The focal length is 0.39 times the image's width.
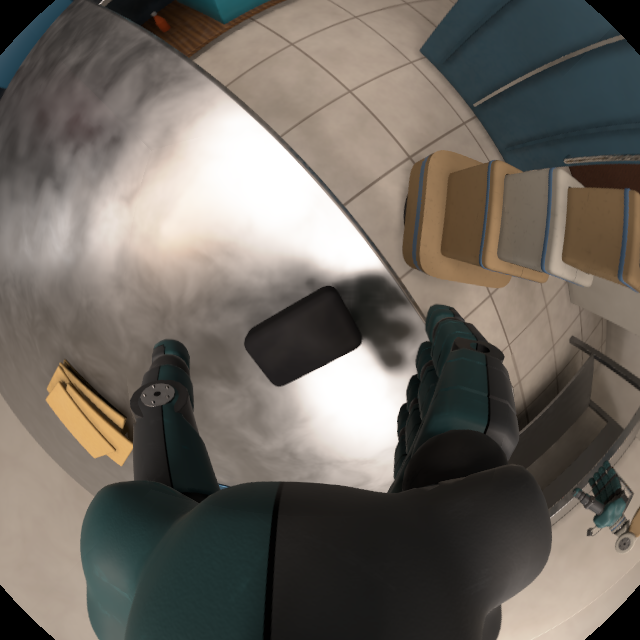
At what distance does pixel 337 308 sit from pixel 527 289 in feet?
5.022

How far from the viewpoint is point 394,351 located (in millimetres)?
214

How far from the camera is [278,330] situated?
170 millimetres

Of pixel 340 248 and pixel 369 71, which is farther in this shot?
pixel 369 71

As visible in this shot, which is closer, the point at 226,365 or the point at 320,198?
the point at 320,198

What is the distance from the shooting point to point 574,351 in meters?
1.312

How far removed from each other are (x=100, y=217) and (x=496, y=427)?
29.6cm

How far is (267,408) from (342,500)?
0.218 m

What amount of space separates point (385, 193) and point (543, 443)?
219.8 cm

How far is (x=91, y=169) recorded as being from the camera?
13.6 centimetres

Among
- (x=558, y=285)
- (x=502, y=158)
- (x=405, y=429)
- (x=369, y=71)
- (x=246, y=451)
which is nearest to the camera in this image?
(x=405, y=429)

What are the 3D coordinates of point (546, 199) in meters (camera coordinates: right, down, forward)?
(0.514, -0.273, 0.353)

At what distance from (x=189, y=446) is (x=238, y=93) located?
1255mm

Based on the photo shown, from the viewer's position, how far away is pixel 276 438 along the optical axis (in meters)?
0.245

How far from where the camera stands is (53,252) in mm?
158

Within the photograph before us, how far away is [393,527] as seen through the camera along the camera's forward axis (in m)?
0.023

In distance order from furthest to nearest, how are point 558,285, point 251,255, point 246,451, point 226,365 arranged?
point 558,285
point 246,451
point 226,365
point 251,255

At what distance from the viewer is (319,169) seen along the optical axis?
88.3 centimetres

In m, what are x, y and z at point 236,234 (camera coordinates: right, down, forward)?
(-0.063, -0.064, 0.174)

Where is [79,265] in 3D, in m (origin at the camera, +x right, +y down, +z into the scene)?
(-0.247, -0.056, 0.168)

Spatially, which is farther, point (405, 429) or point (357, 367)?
point (357, 367)

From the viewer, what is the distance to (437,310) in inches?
5.78

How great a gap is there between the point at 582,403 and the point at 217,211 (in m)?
2.630
